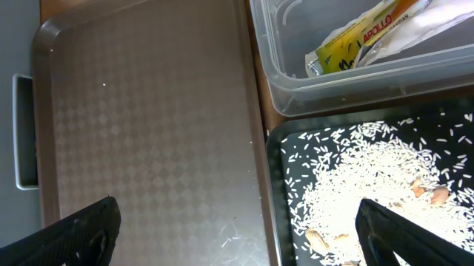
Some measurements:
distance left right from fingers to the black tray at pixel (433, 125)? 0.177 m right, roughly.
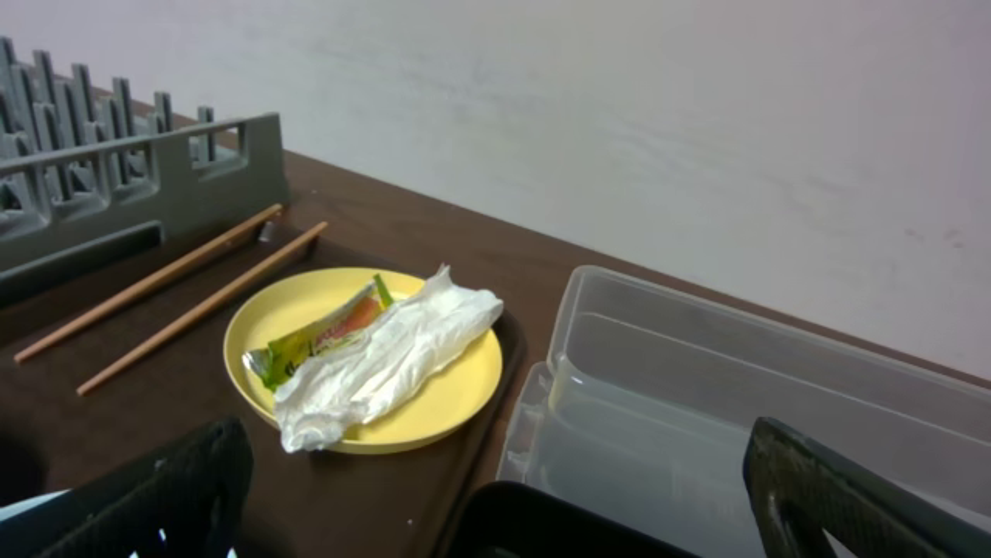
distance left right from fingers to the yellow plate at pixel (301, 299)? 0.149 m left, roughly.
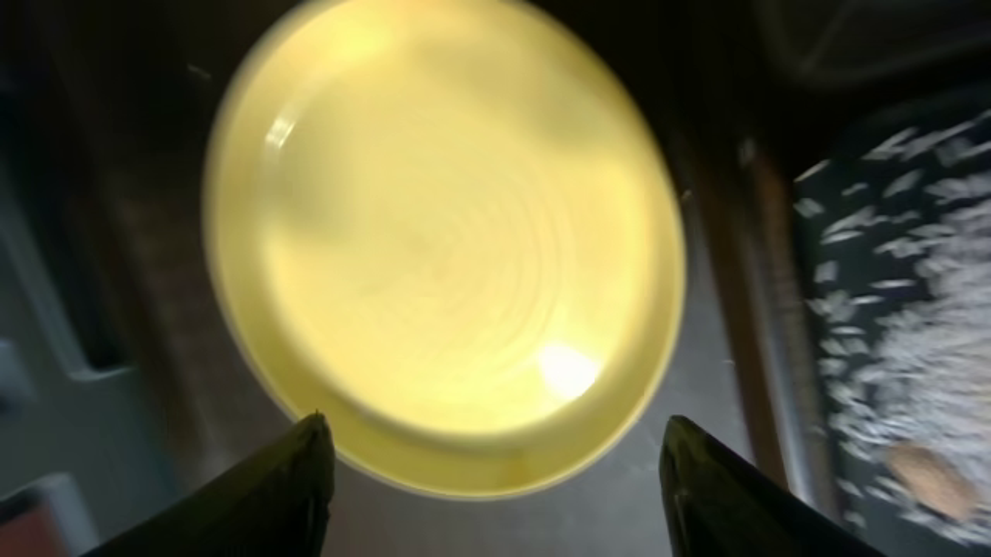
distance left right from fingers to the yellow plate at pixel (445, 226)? 0.018 m left, roughly.
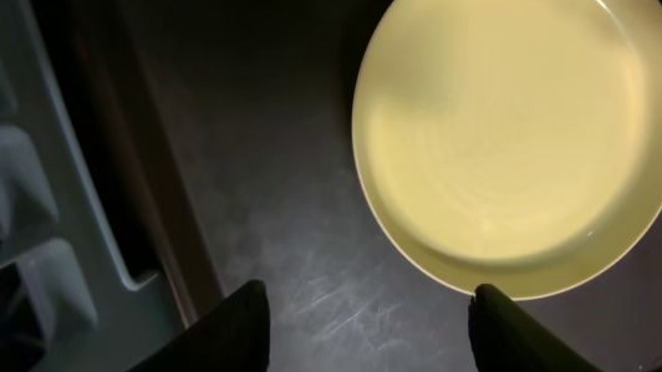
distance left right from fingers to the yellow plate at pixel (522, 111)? 0.082 m right, roughly.
